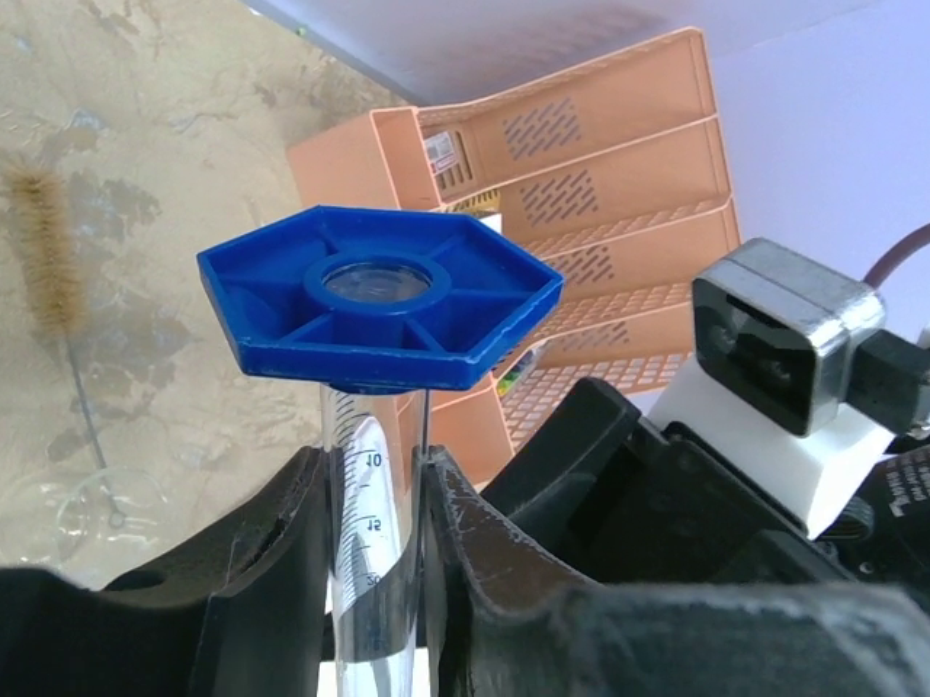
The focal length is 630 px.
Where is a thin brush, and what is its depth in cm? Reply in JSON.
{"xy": [35, 185], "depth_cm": 33.8}
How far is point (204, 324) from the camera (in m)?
0.42
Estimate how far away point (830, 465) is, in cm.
16.0
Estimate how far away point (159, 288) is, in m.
0.39
